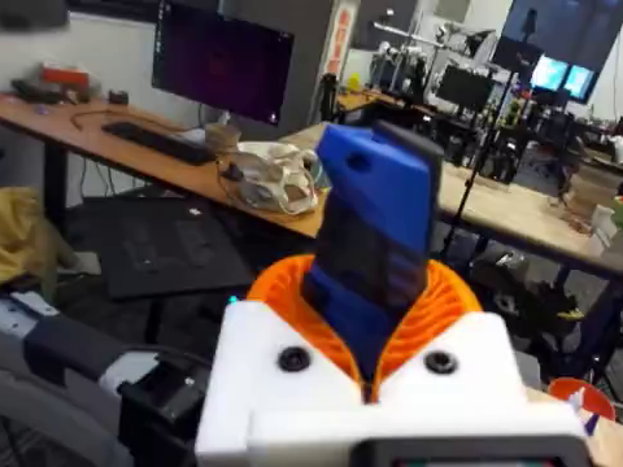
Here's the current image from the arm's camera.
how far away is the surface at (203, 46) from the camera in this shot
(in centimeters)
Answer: Roughly 176.8 cm
